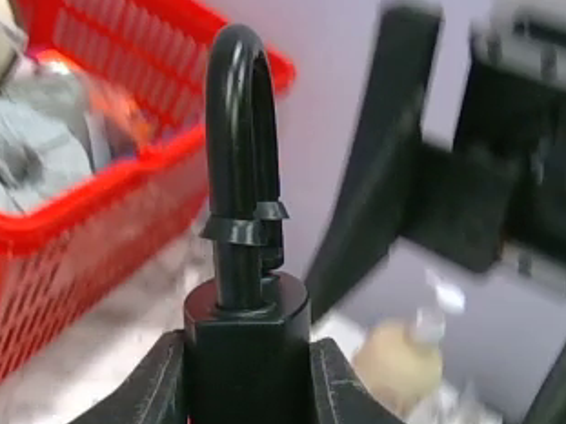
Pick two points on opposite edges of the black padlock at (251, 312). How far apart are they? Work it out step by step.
True size: about 2.3 cm
Opposite edges: (185, 313), (309, 312)
Size in pixels = sqrt((309 - 185)^2 + (313 - 312)^2) = 124 px
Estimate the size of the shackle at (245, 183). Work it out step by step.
True size: about 5.1 cm
Opposite edges: (242, 310), (249, 28)
Size in pixels = sqrt((249 - 242)^2 + (310 - 28)^2) = 282 px
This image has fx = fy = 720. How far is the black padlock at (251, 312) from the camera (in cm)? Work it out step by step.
Depth = focal length * true size / size in pixels = 720 * 2.3 / 124 = 13.4 cm
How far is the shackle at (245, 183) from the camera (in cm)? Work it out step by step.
Depth = focal length * true size / size in pixels = 720 * 5.1 / 282 = 13.0 cm
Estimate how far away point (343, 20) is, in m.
0.76
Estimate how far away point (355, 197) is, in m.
0.25
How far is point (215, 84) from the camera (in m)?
0.13
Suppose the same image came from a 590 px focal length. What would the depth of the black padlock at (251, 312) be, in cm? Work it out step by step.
Depth = focal length * true size / size in pixels = 590 * 2.3 / 124 = 10.9 cm
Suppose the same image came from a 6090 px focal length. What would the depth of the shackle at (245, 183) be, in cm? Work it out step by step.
Depth = focal length * true size / size in pixels = 6090 * 5.1 / 282 = 110.1 cm
